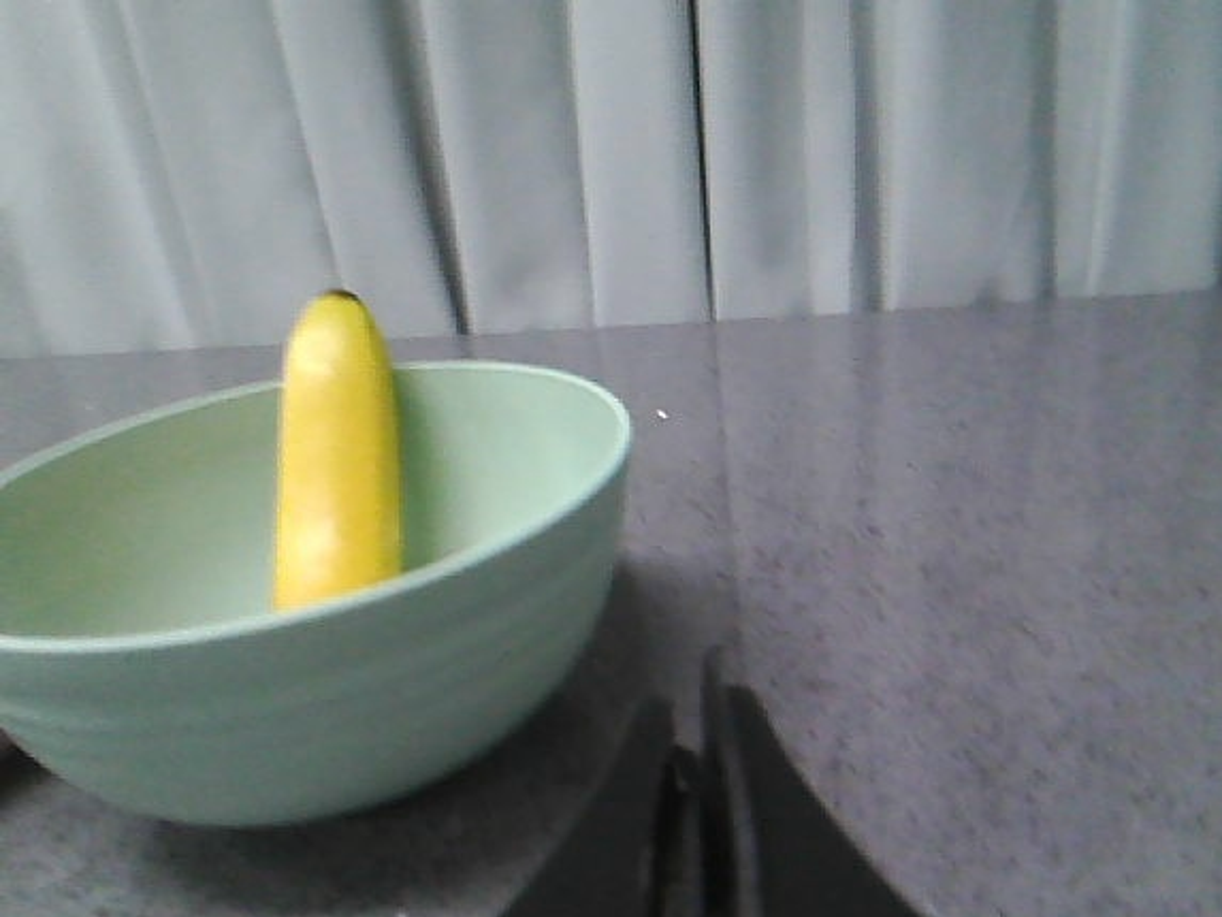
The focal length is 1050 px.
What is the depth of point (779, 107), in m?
0.72
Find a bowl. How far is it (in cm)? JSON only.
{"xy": [197, 704], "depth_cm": 22.9}
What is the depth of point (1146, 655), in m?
0.35
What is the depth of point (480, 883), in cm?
28.0
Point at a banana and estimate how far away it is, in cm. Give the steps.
Location: (338, 506)
Endpoints: (278, 448), (397, 452)
Apparent size = √((397 - 278)² + (452 - 448)²) = 119 px
True size ≈ 3.9 cm
Depth = focal length × true size / apparent size = 1050 × 3.9 / 119 = 34.4 cm
